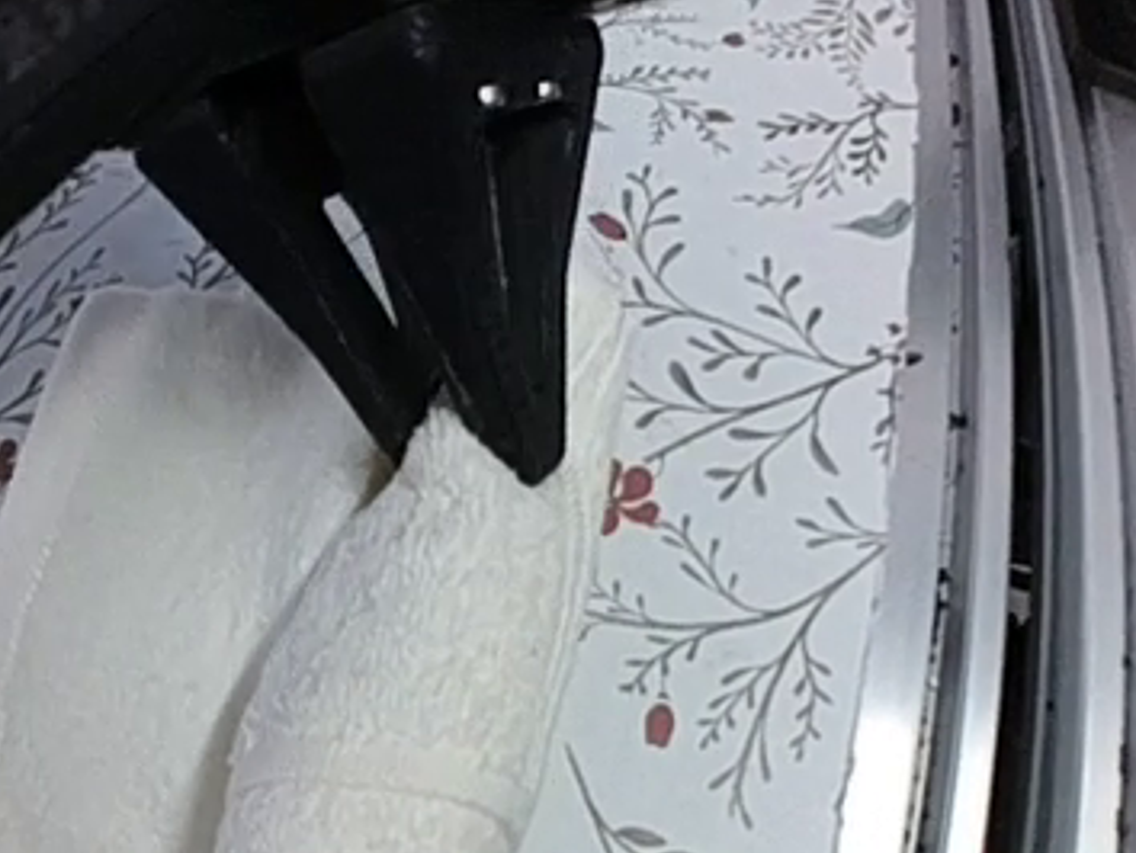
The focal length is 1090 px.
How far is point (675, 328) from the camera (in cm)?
24.3
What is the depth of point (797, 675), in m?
0.198
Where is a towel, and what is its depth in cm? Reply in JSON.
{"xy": [396, 742], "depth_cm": 14.2}
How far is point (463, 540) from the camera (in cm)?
15.9
